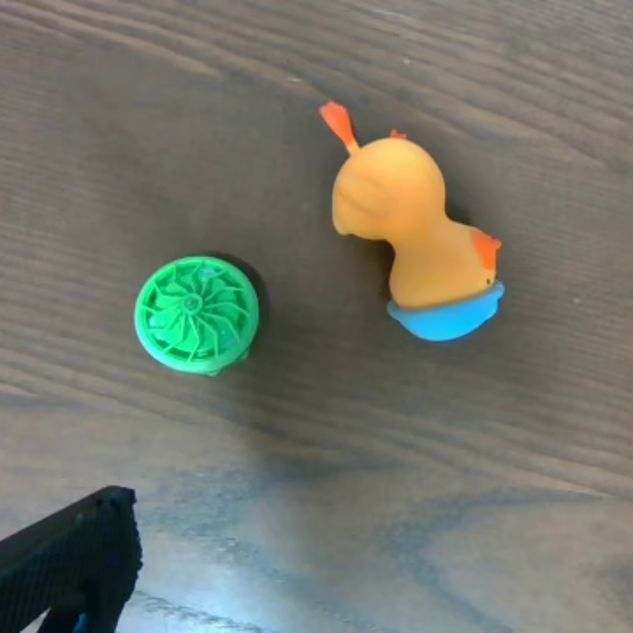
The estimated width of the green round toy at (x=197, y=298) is 52 mm.
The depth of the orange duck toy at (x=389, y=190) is 251 mm.
